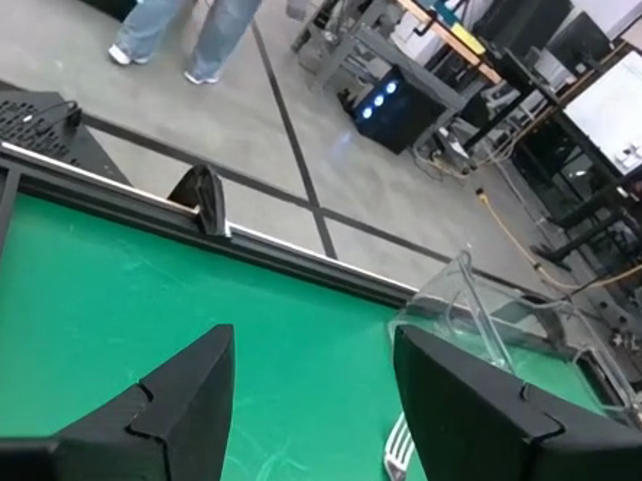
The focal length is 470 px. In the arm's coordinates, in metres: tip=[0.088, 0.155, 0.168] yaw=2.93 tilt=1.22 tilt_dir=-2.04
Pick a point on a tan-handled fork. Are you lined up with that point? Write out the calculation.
Tan-handled fork: at (394, 467)
Spot straight below the gripper: below the image
Gap right in the image ≈ 0.225 m
Gap up in the image ≈ 0.080 m
Image right, in the arm's axes = (cos(yaw), sin(yaw)) = (cos(2.93), sin(2.93)) = (-0.978, 0.210)
Image up, in the arm's axes = (-sin(yaw), cos(yaw)) = (-0.210, -0.978)
Move = gap right · image right + gap up · image up = 0.225 · (-0.978, 0.210) + 0.080 · (-0.210, -0.978) = (-0.237, -0.031) m
Goal = tip + move = (0.088, 0.155) + (-0.237, -0.031) = (-0.149, 0.124) m
Length of the move = √((-0.237)² + (-0.031)²) = 0.239 m
Lined up (within 0.02 m)? 0.239 ≥ 0.02, so no
